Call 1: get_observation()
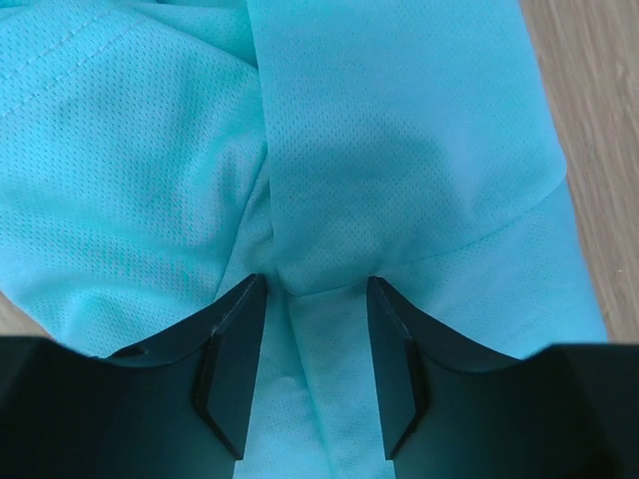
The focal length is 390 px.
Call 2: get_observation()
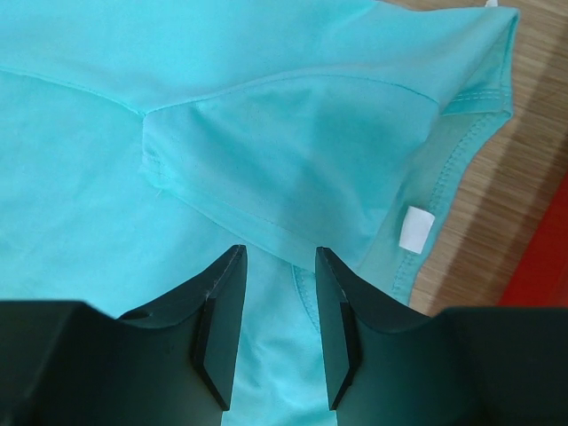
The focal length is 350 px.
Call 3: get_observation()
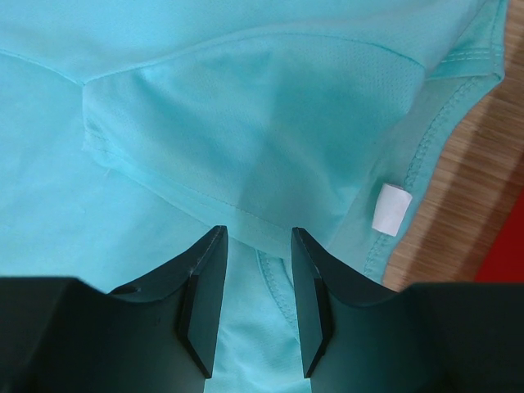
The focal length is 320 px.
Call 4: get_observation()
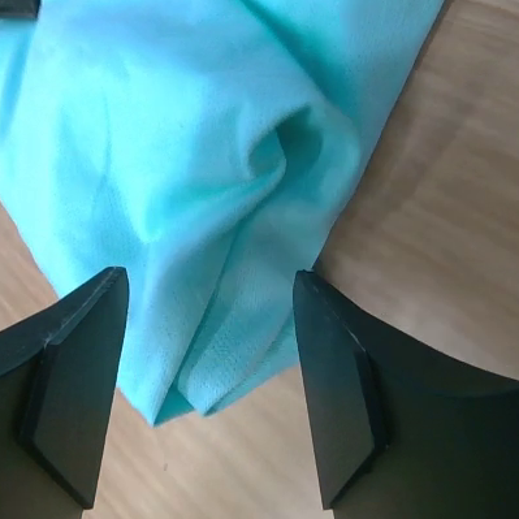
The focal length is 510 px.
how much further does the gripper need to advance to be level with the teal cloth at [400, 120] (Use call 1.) 34 millimeters
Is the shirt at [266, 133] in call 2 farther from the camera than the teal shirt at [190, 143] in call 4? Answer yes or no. yes
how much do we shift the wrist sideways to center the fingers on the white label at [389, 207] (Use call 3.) right by 66 millimeters
